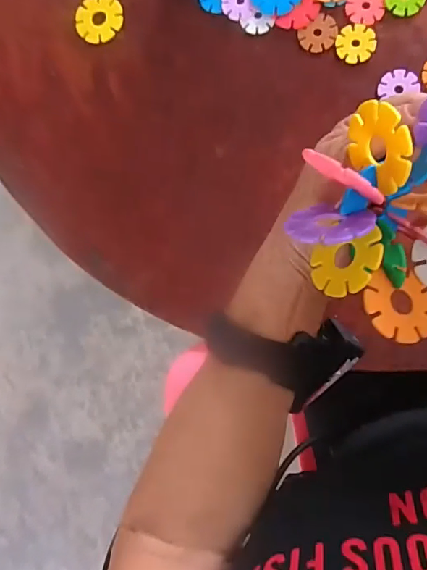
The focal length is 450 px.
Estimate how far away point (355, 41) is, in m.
0.37
